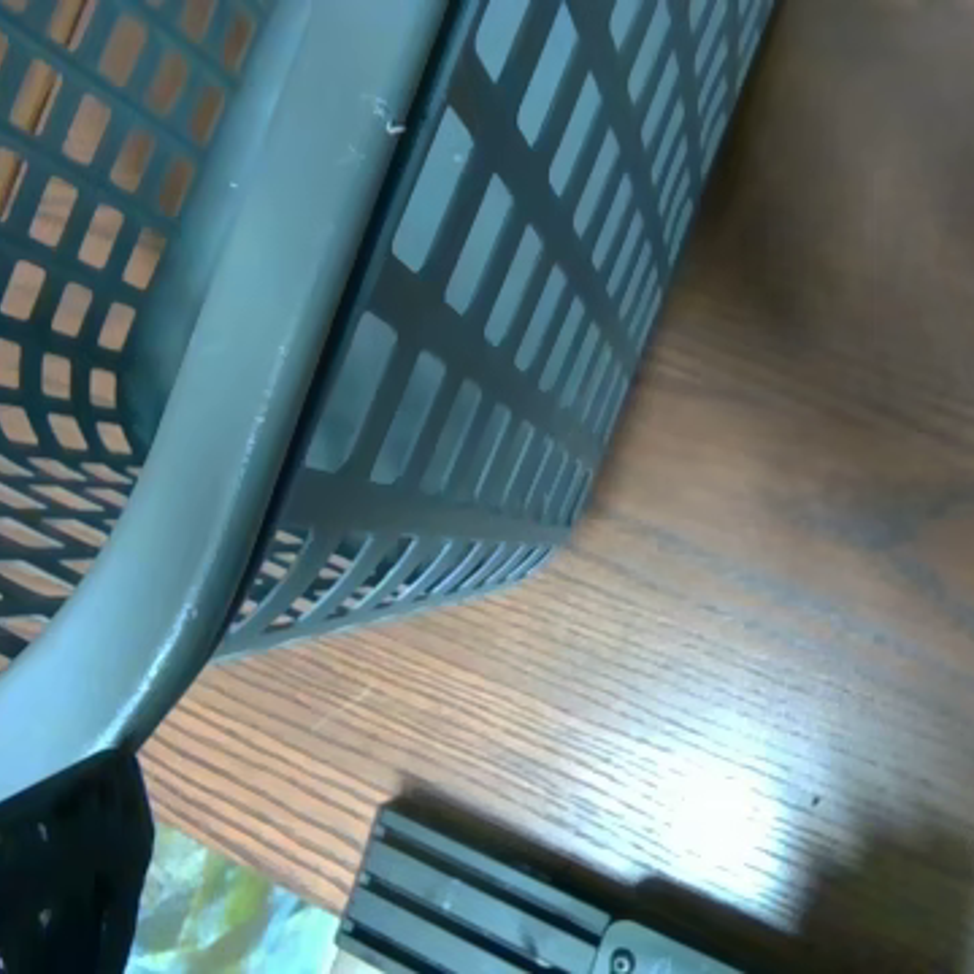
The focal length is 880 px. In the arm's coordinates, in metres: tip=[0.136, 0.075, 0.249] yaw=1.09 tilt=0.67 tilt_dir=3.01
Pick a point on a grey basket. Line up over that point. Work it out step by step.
Grey basket: pixel (242, 239)
Going straight down, the gripper lands at: (746, 687)
Error right in the image ≈ -0.035 m
Error up in the image ≈ 0.062 m
Image right, in the arm's axes = (cos(yaw), sin(yaw)) = (cos(1.09), sin(1.09)) = (0.462, 0.887)
Image up, in the arm's axes = (-sin(yaw), cos(yaw)) = (-0.887, 0.462)
Move = error right × image right + error up × image up = -0.035 × (0.462, 0.887) + 0.062 × (-0.887, 0.462) = (-0.071, -0.002) m
New position = tip + move = (0.136, 0.075) + (-0.071, -0.002) = (0.065, 0.073) m
Distance to move = √((-0.071)² + (-0.002)²) = 0.071 m
Lined up before moving (within 0.02 m)? 0.071 ≥ 0.02, so no
